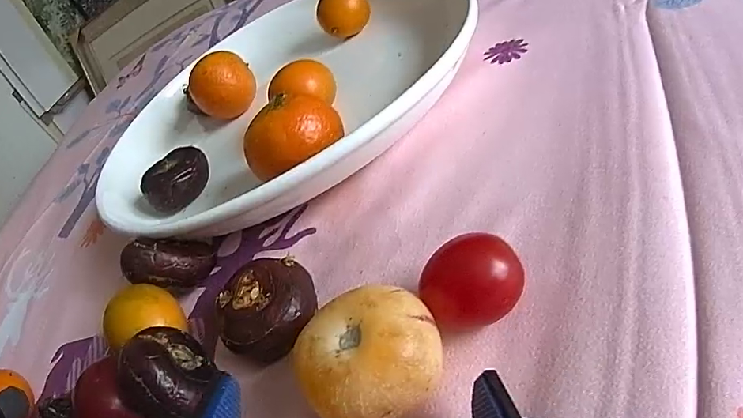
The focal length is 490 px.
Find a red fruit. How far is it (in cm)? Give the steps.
Position in the image: (472, 280)
Edges: (445, 242), (498, 320)
Size in the image = sqrt((498 - 445)^2 + (320 - 242)^2) = 94 px
True size ≈ 2.8 cm
Distance = focal length * true size / size in the image = 490 * 2.8 / 94 = 14.6 cm
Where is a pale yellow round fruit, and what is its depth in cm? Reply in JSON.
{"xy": [367, 355], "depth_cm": 12.5}
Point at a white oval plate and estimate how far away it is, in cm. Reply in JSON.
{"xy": [395, 59], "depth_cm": 27.0}
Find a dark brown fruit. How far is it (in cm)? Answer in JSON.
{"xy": [175, 179], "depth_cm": 24.7}
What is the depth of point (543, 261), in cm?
15.2
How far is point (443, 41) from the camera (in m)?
0.246
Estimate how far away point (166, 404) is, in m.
0.148
